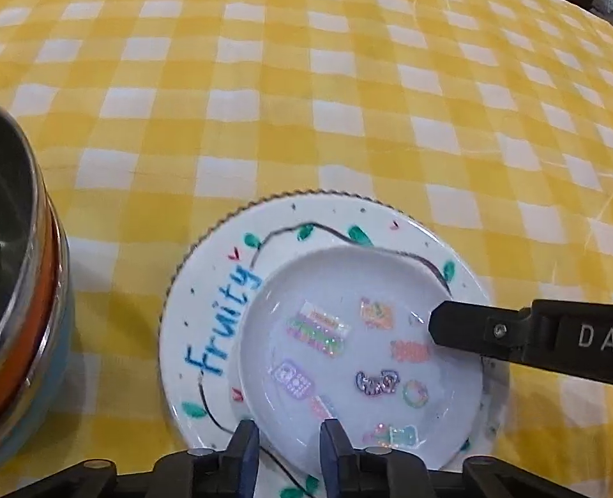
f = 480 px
The spot at pixel (389,435) lies at roughly 16.6 cm from the camera.
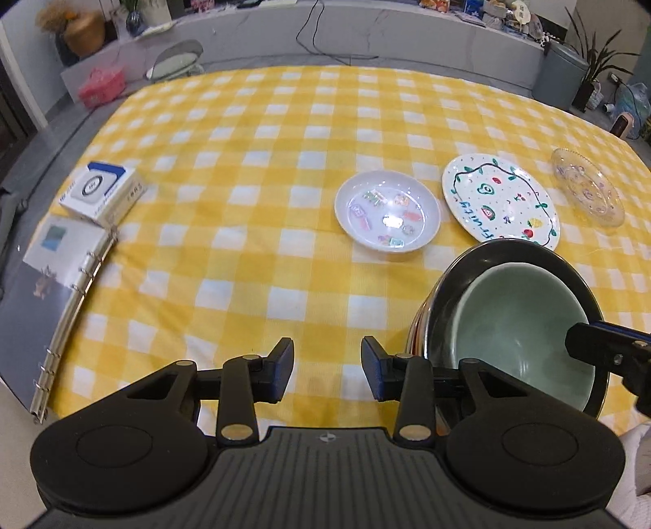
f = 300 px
The spot at pixel (521,56) lies at roughly 112.1 cm from the camera.
